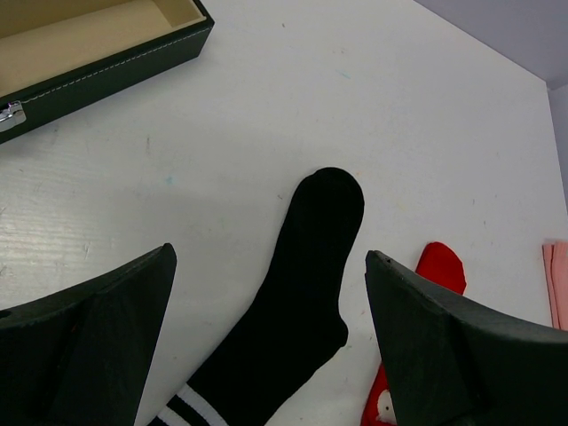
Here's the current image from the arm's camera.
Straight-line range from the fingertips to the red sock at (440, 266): 34 centimetres.
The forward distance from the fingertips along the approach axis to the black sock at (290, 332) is 4 centimetres.
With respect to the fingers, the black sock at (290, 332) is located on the right.
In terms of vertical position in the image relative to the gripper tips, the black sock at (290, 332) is further down.
